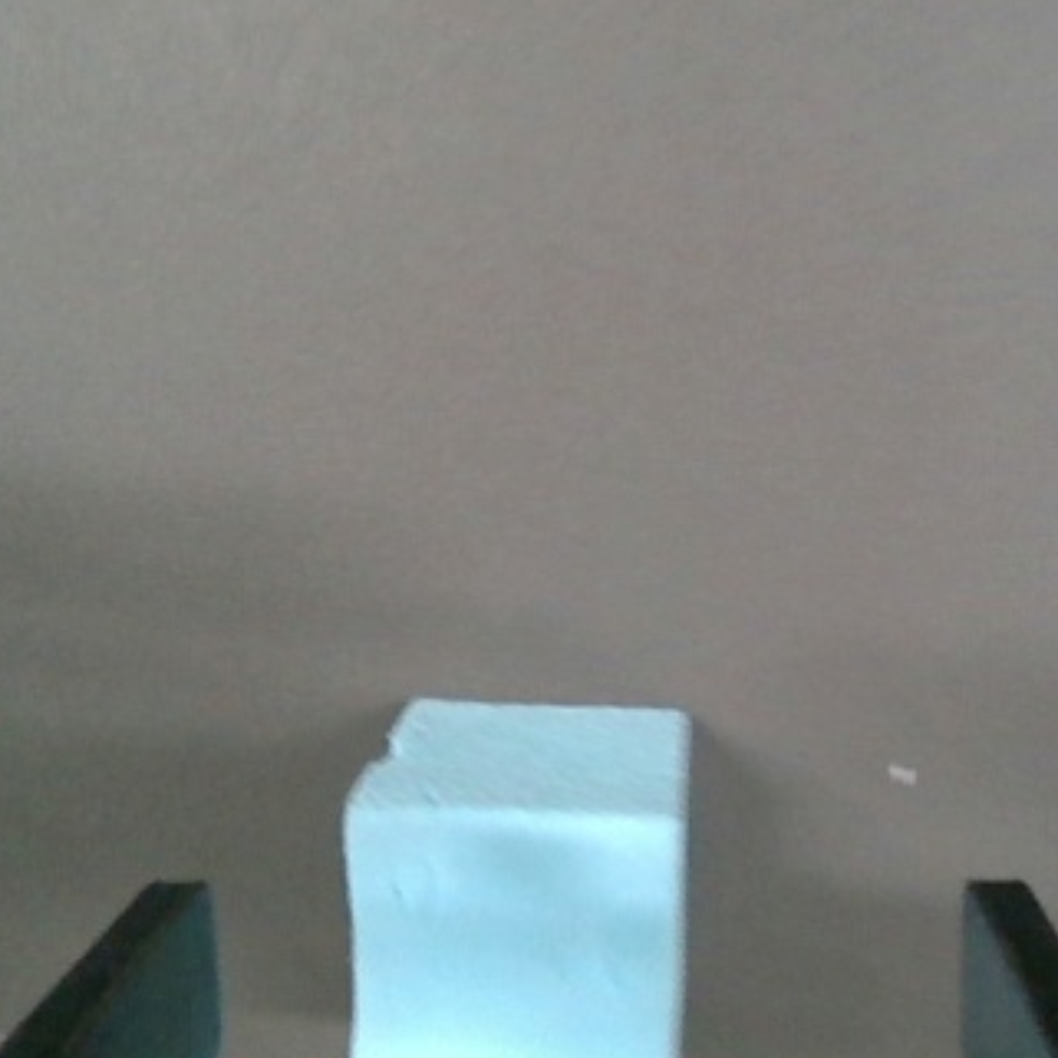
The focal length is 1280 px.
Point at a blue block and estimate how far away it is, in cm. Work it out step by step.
Location: (519, 924)
Endpoints: (350, 921), (683, 931)
Span in pixels = √((683 - 350)² + (931 - 921)²) = 333 px
True span ≈ 5.7 cm
Depth = focal length · true span / span in pixels = 1280 · 5.7 / 333 = 21.9 cm
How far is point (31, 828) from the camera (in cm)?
28.1
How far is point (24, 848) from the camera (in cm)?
28.2
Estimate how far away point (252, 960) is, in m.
0.285
